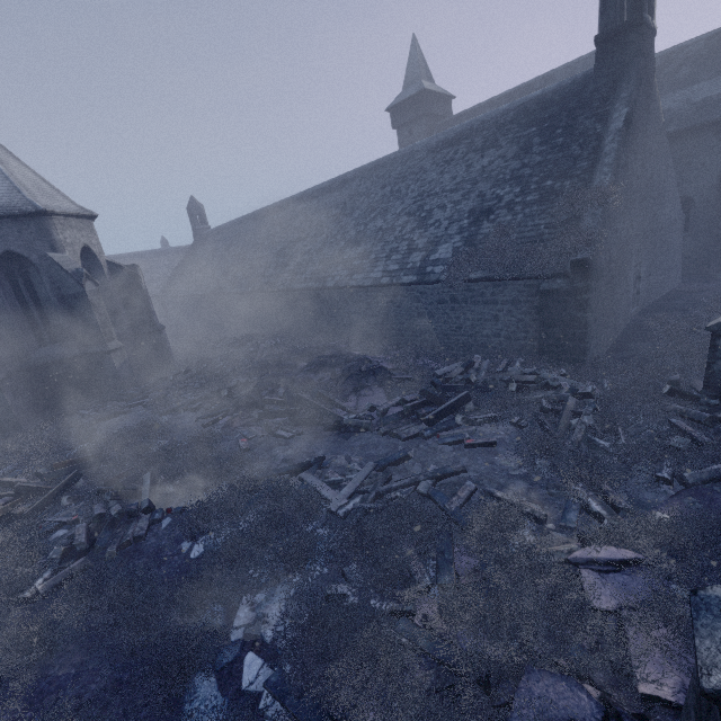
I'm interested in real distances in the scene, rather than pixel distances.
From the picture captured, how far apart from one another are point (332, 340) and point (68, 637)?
1529 cm

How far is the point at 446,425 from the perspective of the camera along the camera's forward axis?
338 inches

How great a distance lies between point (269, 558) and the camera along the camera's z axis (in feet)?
17.8

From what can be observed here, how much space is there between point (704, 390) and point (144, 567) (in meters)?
10.3

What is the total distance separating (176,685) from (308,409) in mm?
6823

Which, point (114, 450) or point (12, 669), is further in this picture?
point (114, 450)

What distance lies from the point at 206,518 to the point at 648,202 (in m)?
18.0

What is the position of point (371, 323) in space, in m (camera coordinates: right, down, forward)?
(0.49, -1.69, 16.61)

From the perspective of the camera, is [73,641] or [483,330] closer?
[73,641]

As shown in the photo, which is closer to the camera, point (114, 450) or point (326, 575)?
point (326, 575)

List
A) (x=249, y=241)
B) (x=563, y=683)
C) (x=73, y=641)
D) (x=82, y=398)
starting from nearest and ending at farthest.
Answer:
(x=563, y=683)
(x=73, y=641)
(x=82, y=398)
(x=249, y=241)

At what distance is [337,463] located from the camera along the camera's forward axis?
26.0ft

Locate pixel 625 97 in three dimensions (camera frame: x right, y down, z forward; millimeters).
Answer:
(8239, -8169, 11195)

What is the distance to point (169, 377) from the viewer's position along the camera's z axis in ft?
50.9

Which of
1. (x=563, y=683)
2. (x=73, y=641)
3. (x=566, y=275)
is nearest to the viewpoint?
(x=563, y=683)

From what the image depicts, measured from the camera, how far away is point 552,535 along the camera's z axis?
5.24 m

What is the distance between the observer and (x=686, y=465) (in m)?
5.79

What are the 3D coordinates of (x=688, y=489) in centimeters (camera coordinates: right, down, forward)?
(511, 201, 561)

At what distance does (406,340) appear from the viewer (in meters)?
15.3

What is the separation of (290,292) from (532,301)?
13783 mm

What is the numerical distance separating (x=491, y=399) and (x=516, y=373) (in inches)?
43.2

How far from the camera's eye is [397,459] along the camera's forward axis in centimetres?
754

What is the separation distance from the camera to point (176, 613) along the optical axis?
486 centimetres
